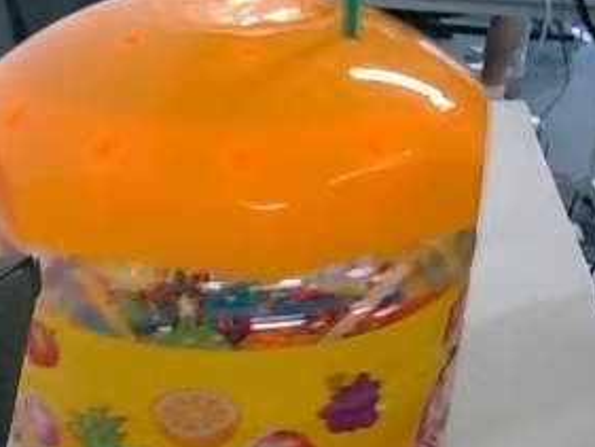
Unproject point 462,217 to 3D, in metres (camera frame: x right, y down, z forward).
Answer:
(0.032, -0.001, 0.166)

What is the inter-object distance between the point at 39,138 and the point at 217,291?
4.1cm

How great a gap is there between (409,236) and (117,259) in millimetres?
53

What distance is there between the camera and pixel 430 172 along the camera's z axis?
15.3 centimetres

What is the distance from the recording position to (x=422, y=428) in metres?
0.190

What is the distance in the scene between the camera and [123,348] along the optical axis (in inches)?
6.02

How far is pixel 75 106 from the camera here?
0.484 feet

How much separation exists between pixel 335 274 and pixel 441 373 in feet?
0.172

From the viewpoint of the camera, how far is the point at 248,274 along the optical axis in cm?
14.4

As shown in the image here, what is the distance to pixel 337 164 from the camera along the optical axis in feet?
0.471

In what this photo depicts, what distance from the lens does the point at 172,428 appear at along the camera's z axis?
0.160 m

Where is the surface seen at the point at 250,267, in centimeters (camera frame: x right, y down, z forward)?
(-0.8, 0.8, 14.4)

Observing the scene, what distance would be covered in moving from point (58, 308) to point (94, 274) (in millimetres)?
13

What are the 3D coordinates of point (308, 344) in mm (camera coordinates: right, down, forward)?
(2, 22, 153)

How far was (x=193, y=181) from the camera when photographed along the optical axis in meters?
0.139

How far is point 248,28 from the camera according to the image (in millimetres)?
163
